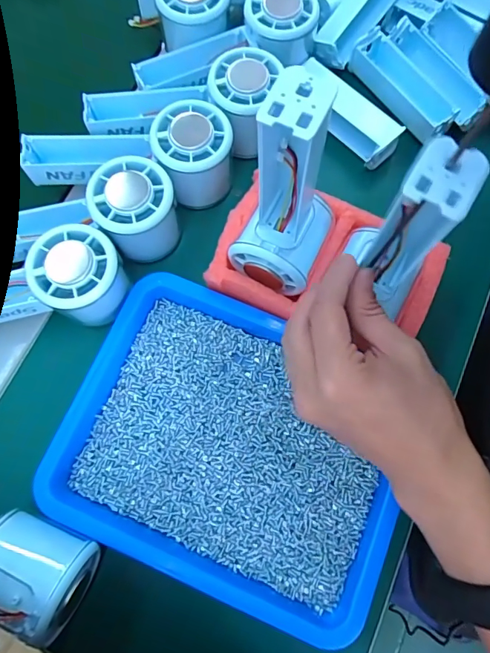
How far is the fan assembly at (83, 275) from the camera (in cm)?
28.9
